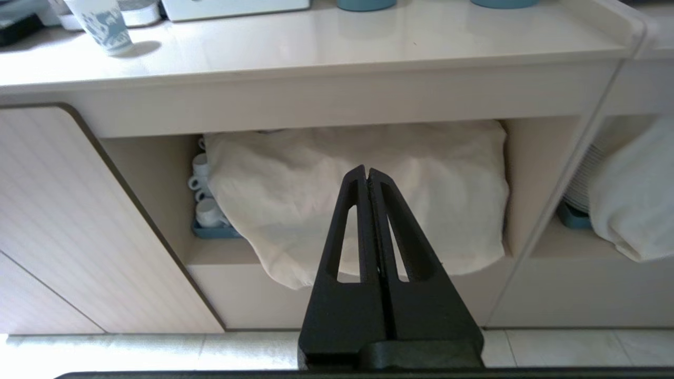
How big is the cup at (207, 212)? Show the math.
Physical size ~ 7.5 cm
Endpoints: (200, 202), (216, 226)
Size in the image = sqrt((216 - 200)**2 + (226 - 202)**2) = 29 px
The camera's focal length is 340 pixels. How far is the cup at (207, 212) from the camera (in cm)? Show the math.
Distance from the camera = focal length * physical size / size in the image = 340 * 7.5 / 29 = 87.9 cm
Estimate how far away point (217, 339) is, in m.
1.081
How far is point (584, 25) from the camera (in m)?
0.514
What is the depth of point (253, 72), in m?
0.491
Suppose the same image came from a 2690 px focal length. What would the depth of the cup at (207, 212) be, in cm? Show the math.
Distance from the camera = focal length * physical size / size in the image = 2690 * 7.5 / 29 = 695.7 cm
